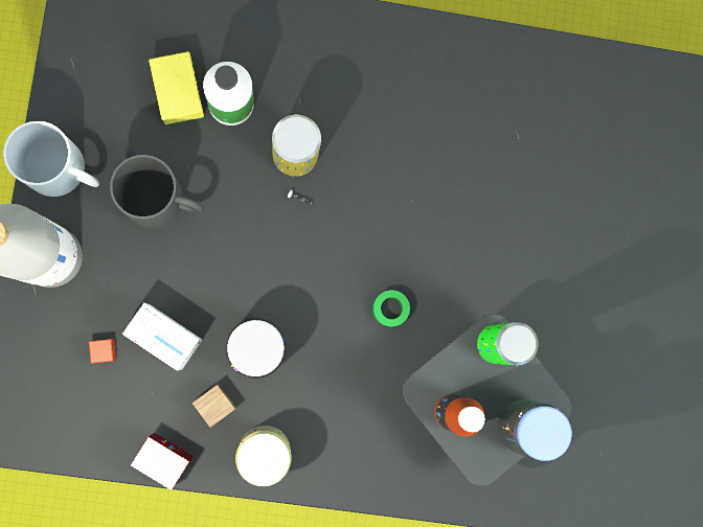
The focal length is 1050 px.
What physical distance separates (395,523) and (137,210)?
96.0 centimetres

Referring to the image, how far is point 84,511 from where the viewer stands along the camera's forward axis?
2.107 m

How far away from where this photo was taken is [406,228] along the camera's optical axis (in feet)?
5.072

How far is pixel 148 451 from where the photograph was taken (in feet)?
4.680

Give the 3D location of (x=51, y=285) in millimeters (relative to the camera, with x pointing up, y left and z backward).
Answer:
(-31, 417, -1480)

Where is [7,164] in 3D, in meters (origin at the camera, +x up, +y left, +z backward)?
(0.131, 0.454, -1.409)

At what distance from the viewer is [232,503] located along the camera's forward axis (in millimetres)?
2128

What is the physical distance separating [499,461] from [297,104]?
1.933ft

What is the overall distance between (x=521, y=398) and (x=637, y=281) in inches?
11.29

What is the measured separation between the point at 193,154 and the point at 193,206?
0.417 ft

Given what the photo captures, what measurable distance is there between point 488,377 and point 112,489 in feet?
3.279

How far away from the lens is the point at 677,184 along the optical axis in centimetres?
158.0

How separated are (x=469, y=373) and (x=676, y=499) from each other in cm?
39.5

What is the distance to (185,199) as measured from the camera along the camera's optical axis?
142.9cm

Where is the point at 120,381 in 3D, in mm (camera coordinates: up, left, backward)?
(-166, 326, -1500)

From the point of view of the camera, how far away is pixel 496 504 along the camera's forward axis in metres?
1.523

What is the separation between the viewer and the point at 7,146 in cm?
141.5

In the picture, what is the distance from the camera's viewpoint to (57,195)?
1.504 meters
